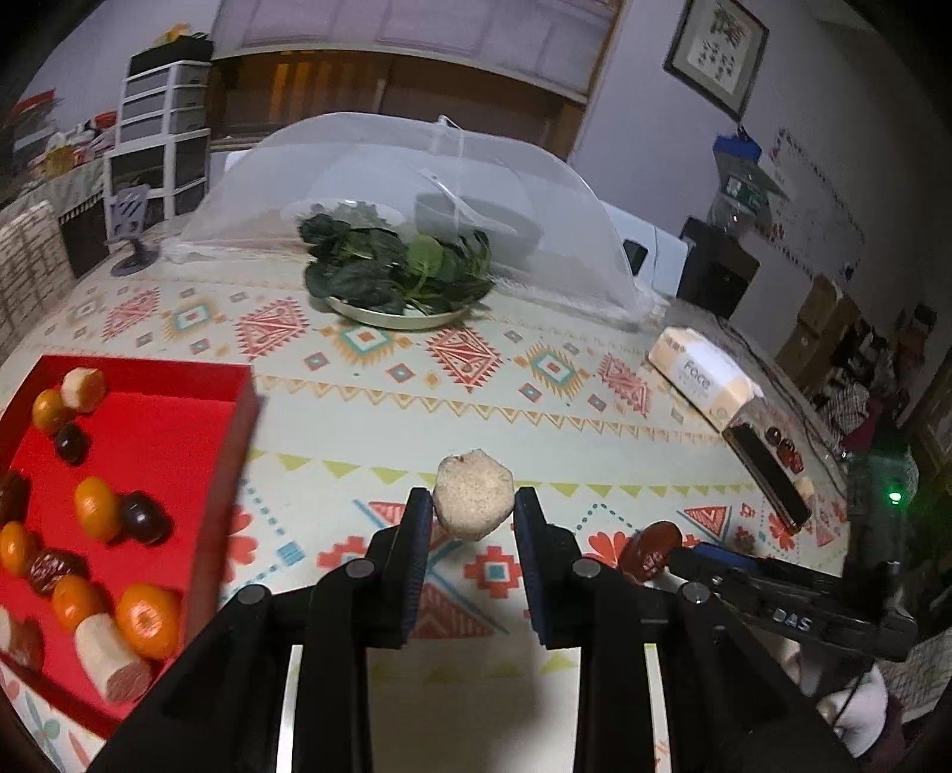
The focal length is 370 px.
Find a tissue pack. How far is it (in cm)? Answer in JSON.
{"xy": [702, 381], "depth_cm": 37.1}
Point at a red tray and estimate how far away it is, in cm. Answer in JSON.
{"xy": [179, 429], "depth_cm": 18.8}
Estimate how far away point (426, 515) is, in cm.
11.0
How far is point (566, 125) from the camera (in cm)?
111.4
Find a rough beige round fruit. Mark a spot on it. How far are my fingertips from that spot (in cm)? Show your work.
Where the fingertips would meet: pixel (472, 498), depth: about 13.1 cm
Rough beige round fruit: pixel (473, 494), depth: about 11.7 cm
Forward = object depth - fingertip depth = 11.7 - 13.1 = -1.4 cm
Right of the fingertips: about 0.0 cm
Down from the fingertips: about -0.5 cm
Distance = sqrt(forward^2 + right^2 + down^2) = sqrt((-1.4)^2 + 0.0^2 + (-0.5)^2) = 1.5 cm
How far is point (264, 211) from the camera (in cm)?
38.6
